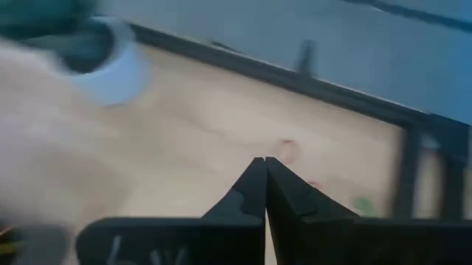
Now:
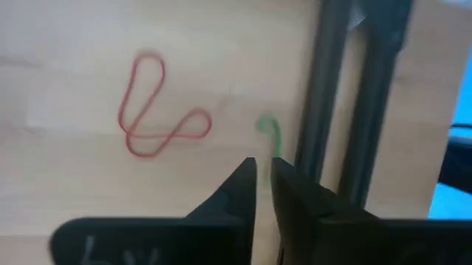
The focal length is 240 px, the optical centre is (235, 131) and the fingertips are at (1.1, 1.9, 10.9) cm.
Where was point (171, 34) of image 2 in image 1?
[304, 132]
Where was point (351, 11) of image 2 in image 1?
[422, 135]
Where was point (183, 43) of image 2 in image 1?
[310, 138]
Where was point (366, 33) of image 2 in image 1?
[442, 155]
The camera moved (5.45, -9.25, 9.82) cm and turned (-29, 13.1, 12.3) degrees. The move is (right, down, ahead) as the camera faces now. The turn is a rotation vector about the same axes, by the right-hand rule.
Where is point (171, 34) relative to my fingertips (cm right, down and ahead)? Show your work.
In image 1: (304, 132)
Lens distortion: small
Without the rotation = (304, 132) rotated by (29, -13.1, -12.3) degrees = (237, -9)
Parallax in x = 237 - 171 = 66 px
Pixels from centre = 237 - 235 = 2 px
Depth = (focal length * move right - pixels from centre * move ahead) / parallax = (240 * 5.45 - 2 * 9.82) / 66 = (1308 - 19.64) / 66 = 1288.36 / 66 = 19.5 cm
Right of the camera = (x - centre x) * depth / focal length = (171 - 235) * 19.5 / 240 = -5.2 cm
Down from the camera = (y - centre y) * depth / focal length = (34 - 131) * 19.5 / 240 = -7.9 cm
From the fingertips = (right, down, depth) - fingertips = (-5.2, -7.9, 19.5) - (1.1, 1.9, 10.9) = (-6.3, -9.8, 8.6) cm
Between the fingers? no
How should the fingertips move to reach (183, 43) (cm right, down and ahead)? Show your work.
In image 1: (310, 138)
Lens distortion: small
Without the rotation = (310, 138) rotated by (29, -13.1, -12.3) degrees = (244, -2)
Parallax in x = 244 - 183 = 61 px
Pixels from centre = 244 - 235 = 9 px
Depth = (focal length * move right - pixels from centre * move ahead) / parallax = (240 * 5.45 - 9 * 9.82) / 61 = (1308 - 88.38) / 61 = 1219.62 / 61 = 20.0 cm
Right of the camera ≈ -4.4 cm
Down from the camera ≈ -7.5 cm
From the fingertips = (right, down, depth) - fingertips = (-4.4, -7.5, 20.0) - (1.1, 1.9, 10.9) = (-5.5, -9.4, 9.1) cm
Between the fingers? no
